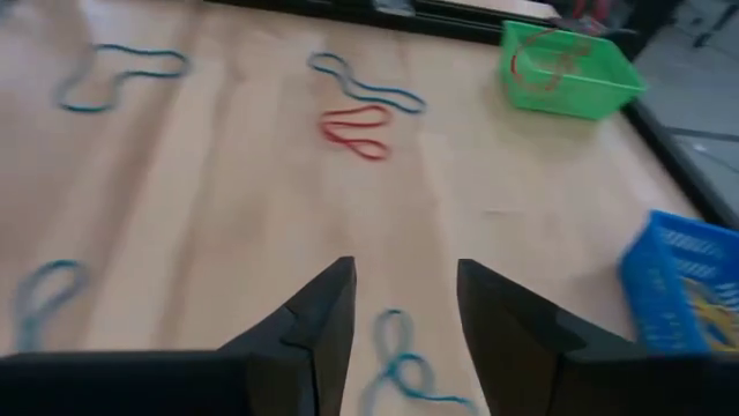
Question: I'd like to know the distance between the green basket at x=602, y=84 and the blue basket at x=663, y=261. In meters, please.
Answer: 0.240

